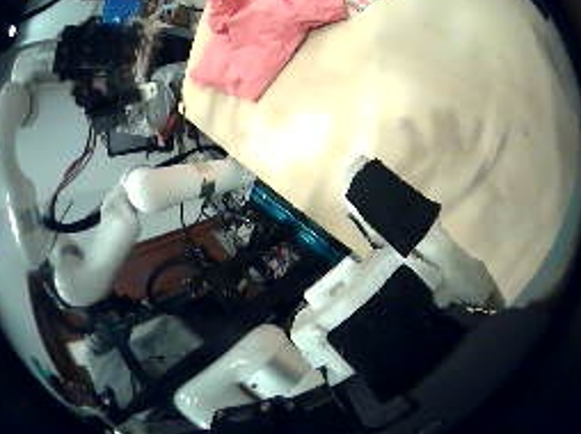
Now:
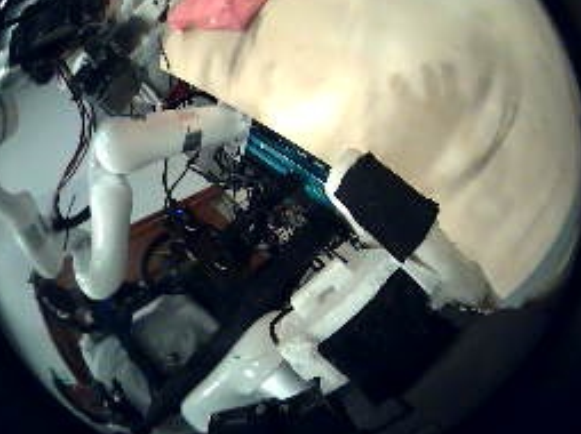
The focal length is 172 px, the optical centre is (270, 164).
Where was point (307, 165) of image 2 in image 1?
[302, 219]
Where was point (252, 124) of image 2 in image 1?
[257, 177]
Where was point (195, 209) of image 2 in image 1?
[196, 237]
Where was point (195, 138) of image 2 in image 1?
[209, 187]
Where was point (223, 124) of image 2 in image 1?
[232, 176]
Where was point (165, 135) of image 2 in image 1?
[186, 186]
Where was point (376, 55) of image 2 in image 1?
[355, 143]
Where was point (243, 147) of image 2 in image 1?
[248, 194]
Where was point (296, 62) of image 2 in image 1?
[294, 140]
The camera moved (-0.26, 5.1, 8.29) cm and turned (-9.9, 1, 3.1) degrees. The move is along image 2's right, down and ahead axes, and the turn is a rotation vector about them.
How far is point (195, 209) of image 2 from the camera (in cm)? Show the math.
Match in image 1: (196, 237)
Lens distortion: too large to triangulate
Depth by eye ≈ 151.6 cm
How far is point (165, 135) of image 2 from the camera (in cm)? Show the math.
Match in image 1: (186, 186)
Lens distortion: too large to triangulate
Depth by eye ≈ 28.7 cm
